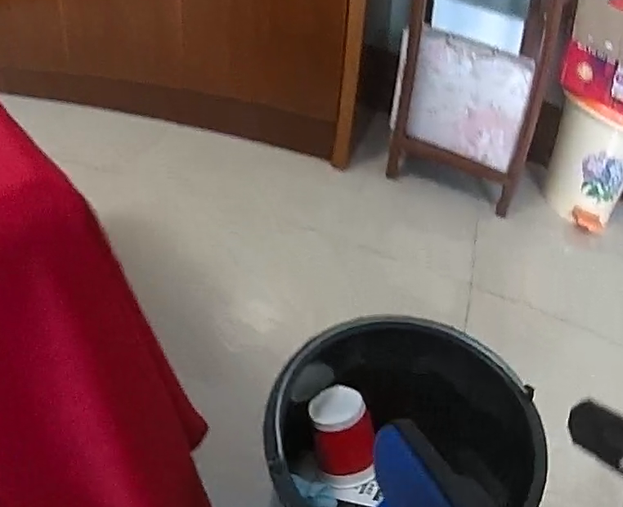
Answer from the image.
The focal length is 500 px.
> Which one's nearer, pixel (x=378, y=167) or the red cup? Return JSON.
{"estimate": "red cup"}
